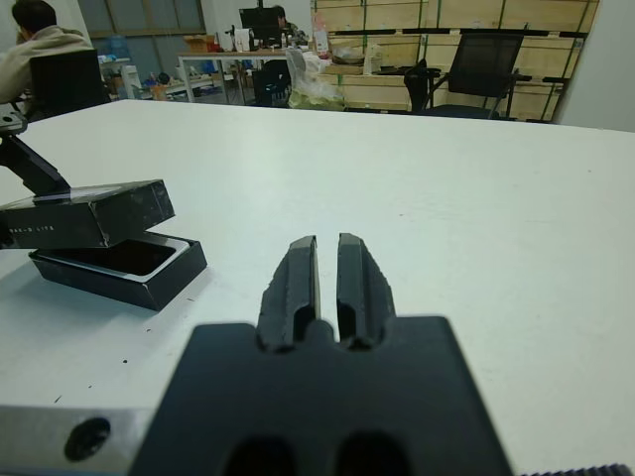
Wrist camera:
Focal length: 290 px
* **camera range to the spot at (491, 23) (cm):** 207.8
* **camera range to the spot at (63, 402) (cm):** 13.5
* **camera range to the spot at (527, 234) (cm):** 23.9
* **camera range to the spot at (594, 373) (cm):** 14.1
